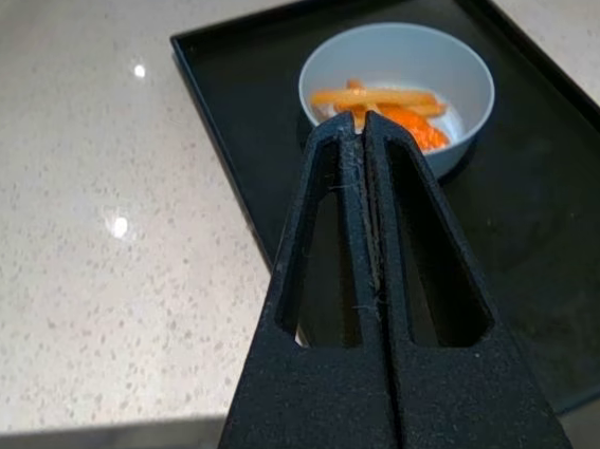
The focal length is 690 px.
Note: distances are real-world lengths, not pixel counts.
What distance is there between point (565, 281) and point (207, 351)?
0.201m

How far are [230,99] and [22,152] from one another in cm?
14.7

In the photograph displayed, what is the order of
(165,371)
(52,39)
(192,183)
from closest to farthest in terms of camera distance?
1. (165,371)
2. (192,183)
3. (52,39)

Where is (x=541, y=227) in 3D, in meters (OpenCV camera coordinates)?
(0.143, 0.002, 0.408)

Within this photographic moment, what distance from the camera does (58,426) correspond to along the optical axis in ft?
1.174

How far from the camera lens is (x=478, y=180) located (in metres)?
0.432

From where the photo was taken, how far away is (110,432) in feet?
1.185

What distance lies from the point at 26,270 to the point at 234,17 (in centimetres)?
26.4

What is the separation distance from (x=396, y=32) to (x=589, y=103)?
0.454 feet

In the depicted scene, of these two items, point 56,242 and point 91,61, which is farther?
point 91,61

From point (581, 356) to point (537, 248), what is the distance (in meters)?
0.068

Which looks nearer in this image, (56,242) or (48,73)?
(56,242)

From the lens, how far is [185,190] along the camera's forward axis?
444 millimetres

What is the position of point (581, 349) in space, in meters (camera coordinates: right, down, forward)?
(0.146, 0.065, 0.362)

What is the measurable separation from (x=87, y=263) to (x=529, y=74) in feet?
1.076

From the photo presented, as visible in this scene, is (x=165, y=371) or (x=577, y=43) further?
(x=577, y=43)

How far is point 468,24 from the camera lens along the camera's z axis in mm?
524

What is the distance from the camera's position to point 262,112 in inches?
18.67

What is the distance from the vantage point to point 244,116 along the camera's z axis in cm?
47.2

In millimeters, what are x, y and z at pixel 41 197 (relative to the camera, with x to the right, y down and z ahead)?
(-168, -18, 446)

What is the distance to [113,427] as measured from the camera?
1.178ft

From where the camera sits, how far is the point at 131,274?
1.339 feet

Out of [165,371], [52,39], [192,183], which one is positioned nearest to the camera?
[165,371]
